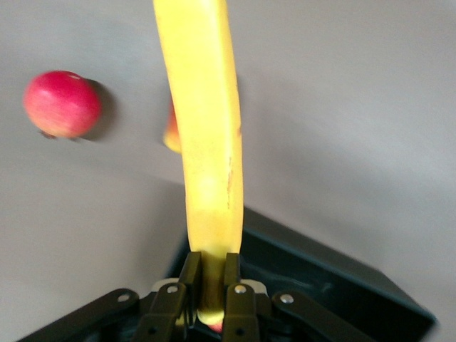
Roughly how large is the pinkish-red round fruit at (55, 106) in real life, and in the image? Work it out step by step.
True size ~ 7.6 cm
Endpoints: (31, 119), (93, 88)
Apparent size = sqrt((93 - 31)**2 + (119 - 88)**2) = 69 px
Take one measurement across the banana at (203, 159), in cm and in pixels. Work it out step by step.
True size ~ 3.1 cm
Endpoints: (182, 162), (241, 154)
Apparent size = sqrt((241 - 182)**2 + (162 - 154)**2) = 60 px
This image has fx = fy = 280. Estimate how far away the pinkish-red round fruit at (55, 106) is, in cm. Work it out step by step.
Distance = focal length * true size / apparent size = 280 * 7.6 / 69 = 30.8 cm
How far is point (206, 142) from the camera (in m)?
0.134
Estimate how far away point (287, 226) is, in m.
0.411
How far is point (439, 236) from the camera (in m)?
0.412
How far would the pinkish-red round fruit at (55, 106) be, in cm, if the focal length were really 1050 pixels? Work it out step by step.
Distance = focal length * true size / apparent size = 1050 * 7.6 / 69 = 115.7 cm
